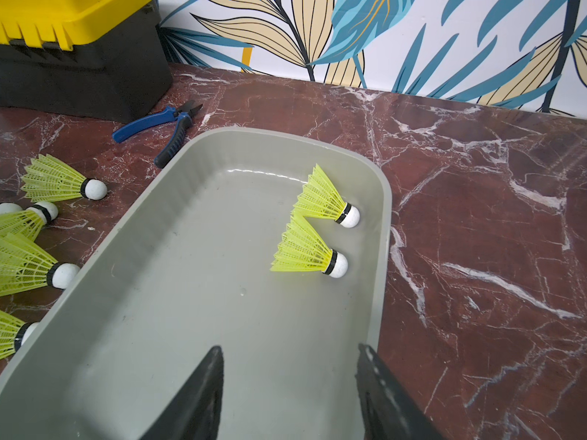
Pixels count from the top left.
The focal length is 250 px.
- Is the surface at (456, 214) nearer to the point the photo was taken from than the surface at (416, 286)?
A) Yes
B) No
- B
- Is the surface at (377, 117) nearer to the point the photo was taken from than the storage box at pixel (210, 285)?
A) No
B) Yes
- A
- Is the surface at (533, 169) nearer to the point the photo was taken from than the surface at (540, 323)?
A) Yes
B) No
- B
